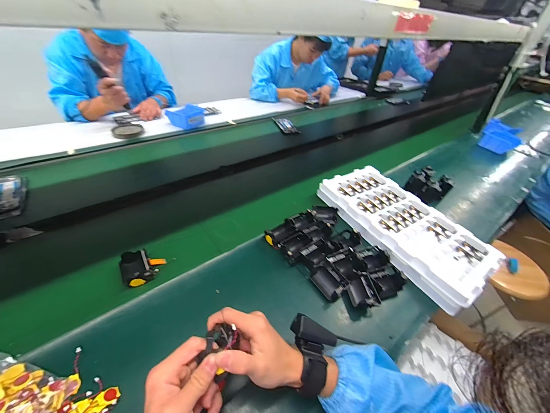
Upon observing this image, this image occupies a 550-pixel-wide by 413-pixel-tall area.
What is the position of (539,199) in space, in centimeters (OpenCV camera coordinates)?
(126.7, -3.4, 111.4)

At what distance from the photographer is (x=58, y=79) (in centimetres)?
94.7

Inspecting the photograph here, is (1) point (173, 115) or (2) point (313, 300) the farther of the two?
(1) point (173, 115)

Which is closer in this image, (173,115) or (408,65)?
(173,115)

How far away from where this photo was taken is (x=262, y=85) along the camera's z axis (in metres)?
1.380

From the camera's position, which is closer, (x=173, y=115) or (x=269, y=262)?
(x=269, y=262)

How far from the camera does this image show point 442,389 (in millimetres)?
327

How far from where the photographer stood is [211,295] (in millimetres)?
466

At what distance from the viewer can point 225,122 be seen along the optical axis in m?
1.100

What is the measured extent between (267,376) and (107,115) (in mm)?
1245

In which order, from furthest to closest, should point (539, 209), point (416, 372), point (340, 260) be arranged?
point (539, 209)
point (416, 372)
point (340, 260)

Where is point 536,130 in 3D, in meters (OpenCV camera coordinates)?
(1.713, -0.499, 1.526)

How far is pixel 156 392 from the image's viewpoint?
23.6 centimetres

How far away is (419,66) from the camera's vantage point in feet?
7.081

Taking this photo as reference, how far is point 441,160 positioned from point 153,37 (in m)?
2.330

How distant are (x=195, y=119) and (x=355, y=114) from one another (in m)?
1.402

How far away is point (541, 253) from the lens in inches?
44.73

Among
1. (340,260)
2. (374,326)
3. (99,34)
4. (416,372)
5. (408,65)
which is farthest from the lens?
(408,65)

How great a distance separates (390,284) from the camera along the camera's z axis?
51.9 cm

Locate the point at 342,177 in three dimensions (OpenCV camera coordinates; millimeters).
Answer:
(214, -92, 734)

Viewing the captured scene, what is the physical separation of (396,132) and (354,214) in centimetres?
146.2

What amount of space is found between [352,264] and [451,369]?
0.663 metres

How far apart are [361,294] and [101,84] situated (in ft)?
3.572
